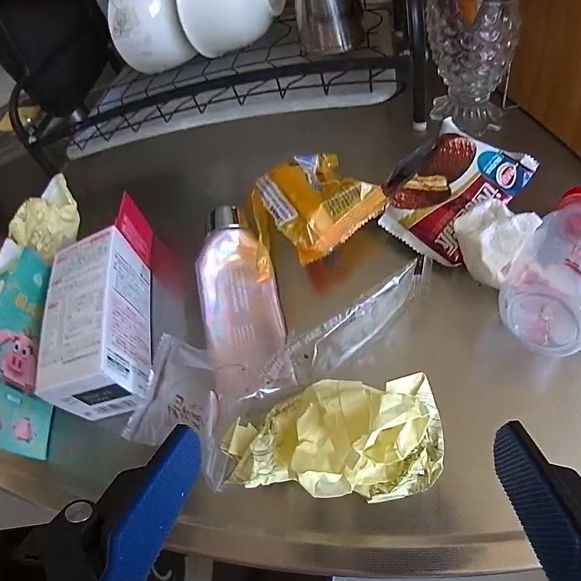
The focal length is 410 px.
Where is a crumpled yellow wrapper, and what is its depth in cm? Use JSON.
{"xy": [346, 442], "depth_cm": 16.6}
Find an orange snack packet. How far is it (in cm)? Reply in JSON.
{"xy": [320, 205], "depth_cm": 23.9}
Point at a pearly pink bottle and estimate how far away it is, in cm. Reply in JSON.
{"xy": [241, 291], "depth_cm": 25.3}
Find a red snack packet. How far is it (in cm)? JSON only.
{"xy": [452, 199], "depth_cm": 25.2}
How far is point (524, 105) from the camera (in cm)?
31.9
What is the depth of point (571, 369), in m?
0.217
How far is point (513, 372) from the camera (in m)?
0.222
